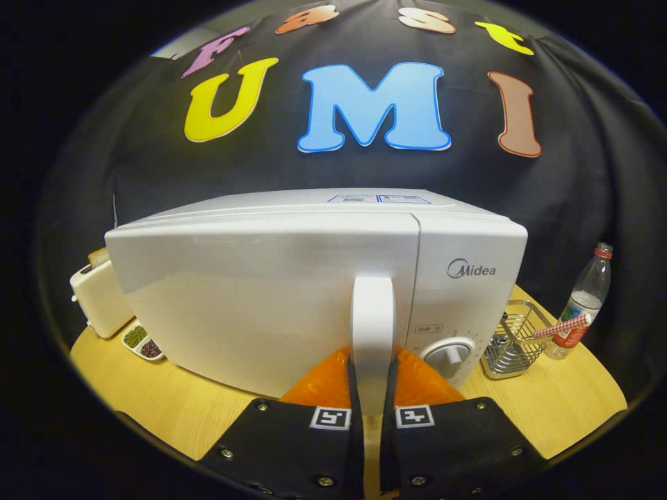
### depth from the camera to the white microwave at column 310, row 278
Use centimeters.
11.7 centimeters.

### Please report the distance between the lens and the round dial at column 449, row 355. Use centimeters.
11.7 centimeters.

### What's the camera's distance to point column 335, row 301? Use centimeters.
12.1 centimeters.

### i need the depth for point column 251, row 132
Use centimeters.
47.7 centimeters.

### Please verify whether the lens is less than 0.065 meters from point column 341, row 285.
Nope.

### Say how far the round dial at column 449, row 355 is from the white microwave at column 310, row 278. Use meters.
0.105 meters.

